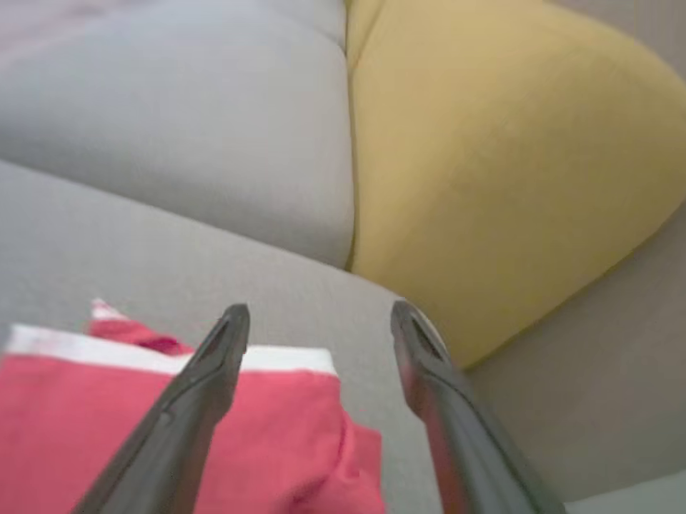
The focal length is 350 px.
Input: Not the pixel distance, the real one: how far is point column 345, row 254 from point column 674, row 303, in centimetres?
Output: 42cm
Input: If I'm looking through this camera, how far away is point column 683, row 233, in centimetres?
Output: 45cm
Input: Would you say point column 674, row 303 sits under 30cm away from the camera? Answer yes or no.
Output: no
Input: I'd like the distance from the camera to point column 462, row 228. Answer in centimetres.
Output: 45cm
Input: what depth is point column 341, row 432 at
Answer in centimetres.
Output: 25cm
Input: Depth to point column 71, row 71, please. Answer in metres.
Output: 0.50m
